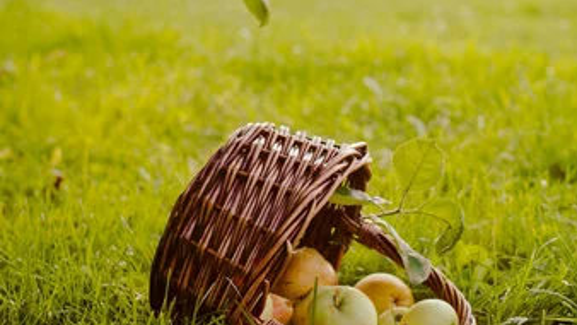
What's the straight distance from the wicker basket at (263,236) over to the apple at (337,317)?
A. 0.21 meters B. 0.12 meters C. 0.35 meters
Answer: B. 0.12 meters
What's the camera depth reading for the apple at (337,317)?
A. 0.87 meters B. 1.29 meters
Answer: B. 1.29 meters
